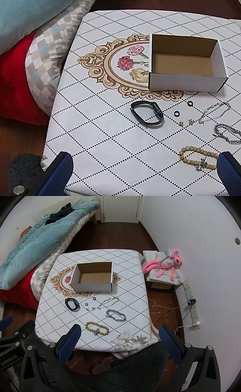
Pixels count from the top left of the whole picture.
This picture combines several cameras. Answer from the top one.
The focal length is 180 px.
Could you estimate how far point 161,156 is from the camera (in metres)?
0.34

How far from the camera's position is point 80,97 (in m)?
0.43

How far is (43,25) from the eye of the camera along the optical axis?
52.9cm

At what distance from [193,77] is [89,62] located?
278 mm

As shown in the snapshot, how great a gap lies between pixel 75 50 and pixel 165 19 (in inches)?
12.13

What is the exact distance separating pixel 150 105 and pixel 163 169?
14.2 cm

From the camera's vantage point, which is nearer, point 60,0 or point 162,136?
point 162,136

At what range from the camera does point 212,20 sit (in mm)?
505

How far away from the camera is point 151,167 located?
335mm

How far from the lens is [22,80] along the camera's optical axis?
0.48 metres

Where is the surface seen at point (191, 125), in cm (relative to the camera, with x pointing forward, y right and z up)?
(36.3, 15.8, -6.1)

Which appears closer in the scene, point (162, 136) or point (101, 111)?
point (162, 136)

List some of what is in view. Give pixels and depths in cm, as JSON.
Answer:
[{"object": "worktop", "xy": [113, 144], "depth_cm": 36.7}]

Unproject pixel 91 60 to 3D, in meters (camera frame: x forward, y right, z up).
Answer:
(0.475, -0.083, 0.104)

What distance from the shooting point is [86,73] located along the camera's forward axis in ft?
1.50

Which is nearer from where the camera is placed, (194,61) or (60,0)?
(194,61)

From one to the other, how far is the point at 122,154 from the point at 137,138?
4.8cm

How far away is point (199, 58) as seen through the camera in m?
0.44
